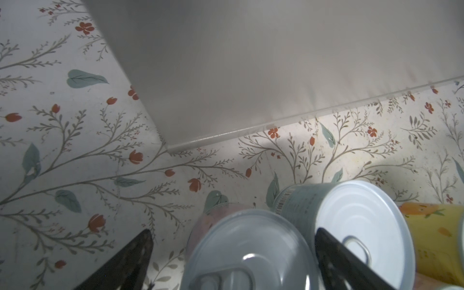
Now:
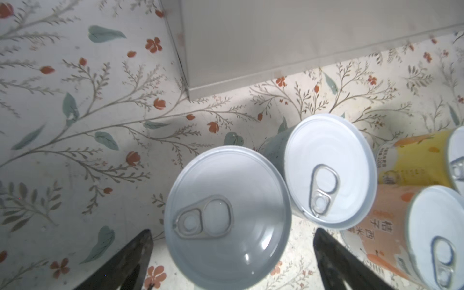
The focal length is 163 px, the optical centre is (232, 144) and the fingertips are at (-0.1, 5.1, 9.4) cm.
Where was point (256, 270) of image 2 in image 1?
out of view
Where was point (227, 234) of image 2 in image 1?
out of view
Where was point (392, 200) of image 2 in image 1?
out of view
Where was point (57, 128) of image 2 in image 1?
[12, 185]
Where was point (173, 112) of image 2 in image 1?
[150, 167]
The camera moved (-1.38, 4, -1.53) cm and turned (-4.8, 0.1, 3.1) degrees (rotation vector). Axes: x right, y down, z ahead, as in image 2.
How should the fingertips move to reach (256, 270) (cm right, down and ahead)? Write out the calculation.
Same point in image 1: out of view, so can't triangulate
Depth ≈ 9.3 cm
Right of the camera ≈ 1.4 cm
Down from the camera ≈ 6.7 cm
From the fingertips = (right, down, depth) - fingertips = (1.4, 6.7, 9.3) - (-0.1, 5.1, 9.4) = (1.5, 1.6, -0.1) cm
Between the fingers? maybe
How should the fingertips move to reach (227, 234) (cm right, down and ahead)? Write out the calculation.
Same point in image 1: out of view, so can't triangulate
Depth ≈ 9.3 cm
Right of the camera ≈ -0.3 cm
Down from the camera ≈ 4.8 cm
From the fingertips = (right, down, depth) - fingertips = (-0.3, 4.8, 9.3) - (-0.1, 5.1, 9.4) = (-0.2, -0.3, -0.1) cm
Between the fingers? yes
